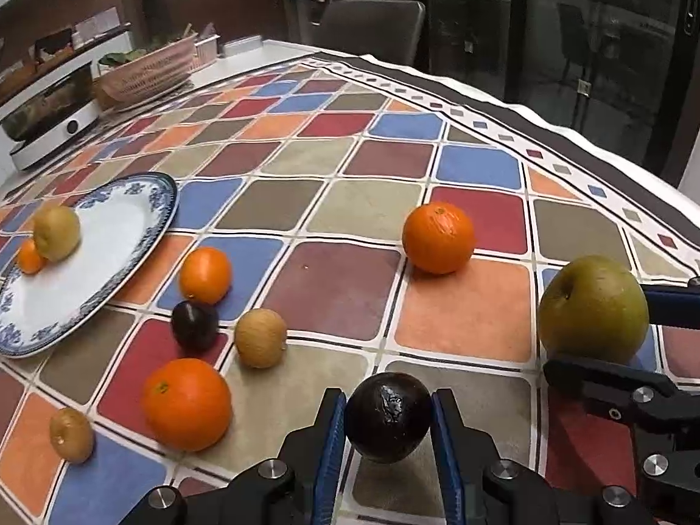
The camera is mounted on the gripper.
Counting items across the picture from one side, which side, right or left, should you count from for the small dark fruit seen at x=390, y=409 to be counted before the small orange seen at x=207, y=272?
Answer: right
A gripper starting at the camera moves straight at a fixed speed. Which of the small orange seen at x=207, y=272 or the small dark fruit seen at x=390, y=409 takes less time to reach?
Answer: the small dark fruit
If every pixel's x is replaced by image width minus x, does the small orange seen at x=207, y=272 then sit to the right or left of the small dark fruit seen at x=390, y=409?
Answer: right
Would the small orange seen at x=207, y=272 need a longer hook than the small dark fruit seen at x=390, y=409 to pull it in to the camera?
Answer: yes
